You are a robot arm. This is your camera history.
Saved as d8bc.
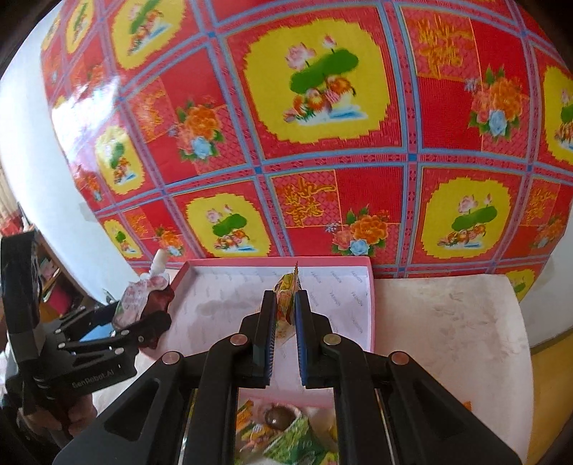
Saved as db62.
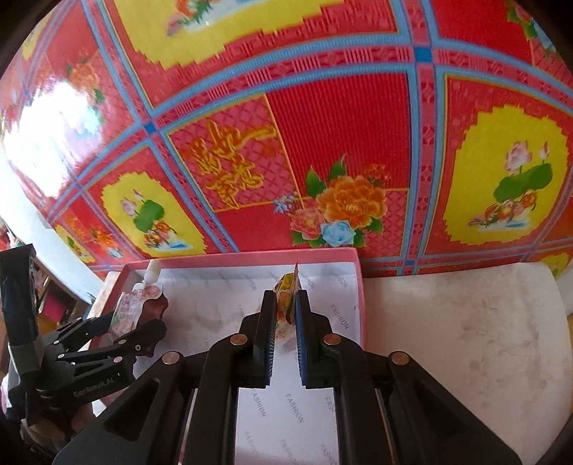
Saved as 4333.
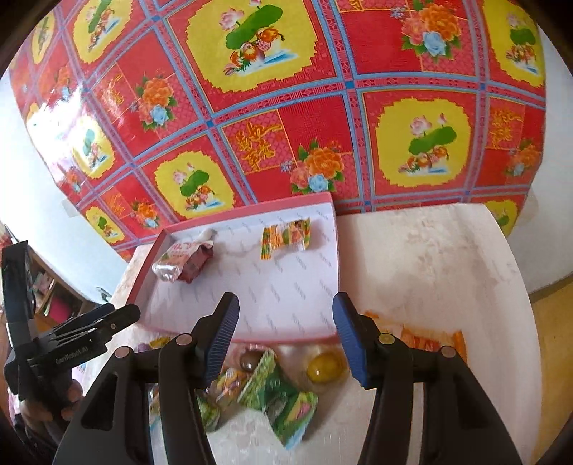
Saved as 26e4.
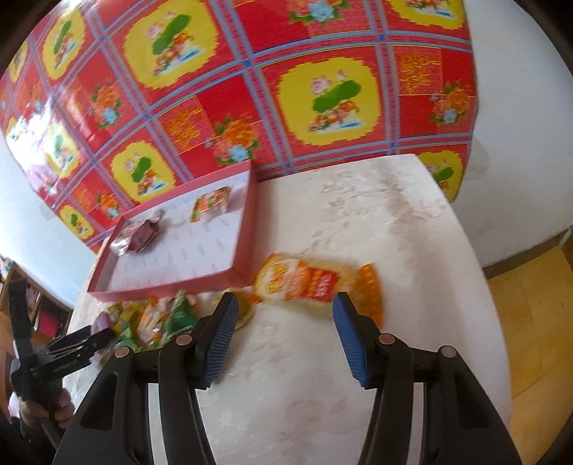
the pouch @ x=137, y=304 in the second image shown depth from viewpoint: 16.2 cm.
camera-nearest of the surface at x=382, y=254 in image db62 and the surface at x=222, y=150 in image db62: The surface at x=222, y=150 in image db62.
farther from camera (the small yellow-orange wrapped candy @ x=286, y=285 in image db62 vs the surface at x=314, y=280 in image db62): The surface at x=314, y=280 in image db62.
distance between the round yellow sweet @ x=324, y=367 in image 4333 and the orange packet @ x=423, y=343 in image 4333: 7.6 cm.
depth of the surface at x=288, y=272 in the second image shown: 18.0 cm.
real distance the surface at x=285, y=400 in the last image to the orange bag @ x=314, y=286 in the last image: 8.5 cm.
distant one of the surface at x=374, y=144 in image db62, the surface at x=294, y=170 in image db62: The surface at x=294, y=170 in image db62.
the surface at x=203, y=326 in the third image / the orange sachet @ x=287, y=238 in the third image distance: 16.4 cm.
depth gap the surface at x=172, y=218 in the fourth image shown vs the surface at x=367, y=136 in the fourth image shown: 6.4 cm.
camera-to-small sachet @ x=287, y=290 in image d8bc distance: 12.6 cm.
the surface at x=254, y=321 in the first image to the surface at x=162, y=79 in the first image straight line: 23.7 cm.
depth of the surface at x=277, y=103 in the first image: 16.0 cm.
